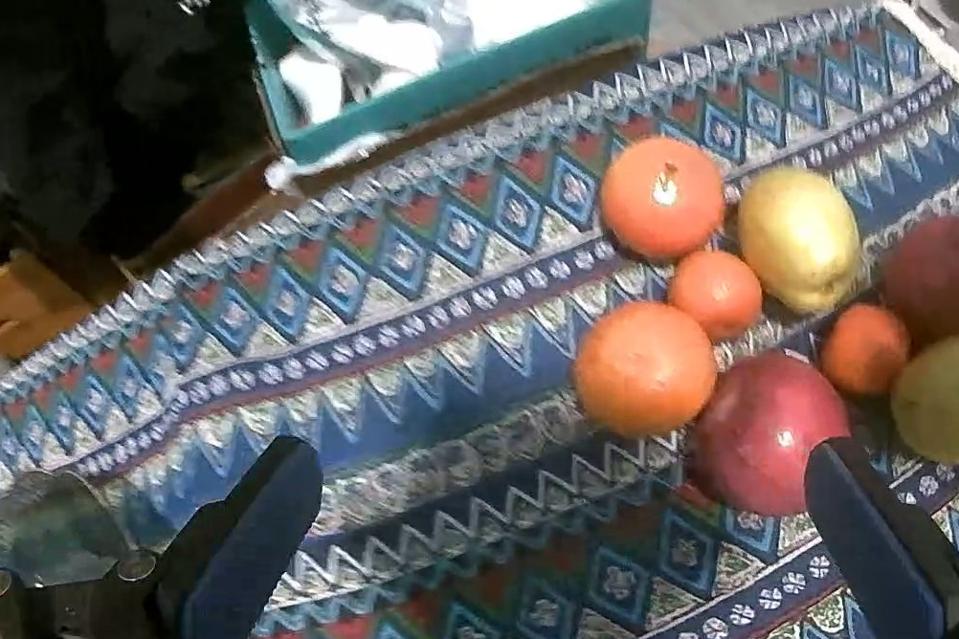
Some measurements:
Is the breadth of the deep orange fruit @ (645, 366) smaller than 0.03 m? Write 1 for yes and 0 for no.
0
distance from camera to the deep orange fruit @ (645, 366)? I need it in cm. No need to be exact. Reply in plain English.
The deep orange fruit @ (645, 366) appears at a camera distance of 25 cm.
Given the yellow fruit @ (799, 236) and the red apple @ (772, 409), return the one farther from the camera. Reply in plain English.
Of the yellow fruit @ (799, 236) and the red apple @ (772, 409), the more distant from the viewpoint is the yellow fruit.
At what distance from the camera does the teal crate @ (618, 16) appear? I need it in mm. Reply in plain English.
From the lens, the teal crate @ (618, 16) is about 486 mm away.
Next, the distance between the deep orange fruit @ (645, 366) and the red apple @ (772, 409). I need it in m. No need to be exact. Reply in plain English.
Measured point to point, the deep orange fruit @ (645, 366) and the red apple @ (772, 409) are 0.06 m apart.
